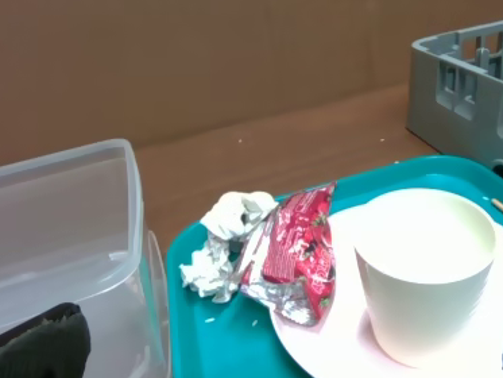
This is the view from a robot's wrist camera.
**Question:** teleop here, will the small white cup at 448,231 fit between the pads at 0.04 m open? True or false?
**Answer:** False

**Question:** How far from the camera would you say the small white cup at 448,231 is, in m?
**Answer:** 0.254 m

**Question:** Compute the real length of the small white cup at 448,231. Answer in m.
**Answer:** 0.100 m

